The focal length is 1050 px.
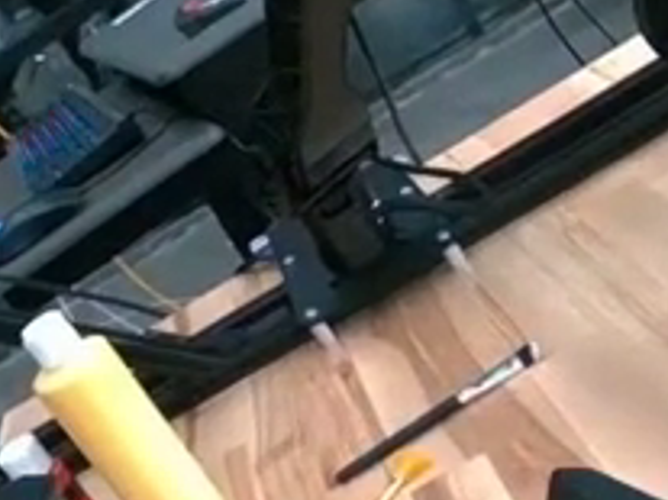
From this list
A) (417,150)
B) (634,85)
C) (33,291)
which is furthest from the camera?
(417,150)

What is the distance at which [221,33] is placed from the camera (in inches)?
44.75

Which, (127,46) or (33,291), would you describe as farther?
(127,46)

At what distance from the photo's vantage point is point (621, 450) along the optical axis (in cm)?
50.8

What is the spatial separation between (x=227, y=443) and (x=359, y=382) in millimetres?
100

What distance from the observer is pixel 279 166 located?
2.318ft

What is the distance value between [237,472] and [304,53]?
26.3 centimetres

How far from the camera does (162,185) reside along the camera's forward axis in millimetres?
1130

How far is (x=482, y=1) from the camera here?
3.76 metres

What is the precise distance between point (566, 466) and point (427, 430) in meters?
0.10

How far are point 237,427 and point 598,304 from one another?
0.25 meters

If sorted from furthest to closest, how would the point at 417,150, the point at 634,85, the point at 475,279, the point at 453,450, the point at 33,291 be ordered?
the point at 417,150, the point at 33,291, the point at 634,85, the point at 475,279, the point at 453,450

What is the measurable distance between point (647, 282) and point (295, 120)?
0.761 feet

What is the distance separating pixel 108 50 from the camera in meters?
1.44

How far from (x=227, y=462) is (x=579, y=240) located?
0.884 ft

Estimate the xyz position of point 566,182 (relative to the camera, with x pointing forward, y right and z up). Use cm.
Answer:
(76.5, 16.1, 4.6)

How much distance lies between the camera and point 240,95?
113.0 cm

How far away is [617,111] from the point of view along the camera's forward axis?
2.594 feet

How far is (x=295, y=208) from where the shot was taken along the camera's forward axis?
0.74 meters

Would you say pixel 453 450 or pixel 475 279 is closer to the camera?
pixel 453 450

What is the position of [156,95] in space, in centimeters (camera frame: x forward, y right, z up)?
(121.0, -20.8, 17.8)

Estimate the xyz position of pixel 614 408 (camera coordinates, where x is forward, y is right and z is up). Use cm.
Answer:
(53.8, 13.9, -8.1)

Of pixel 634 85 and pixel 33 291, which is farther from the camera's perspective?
pixel 33 291
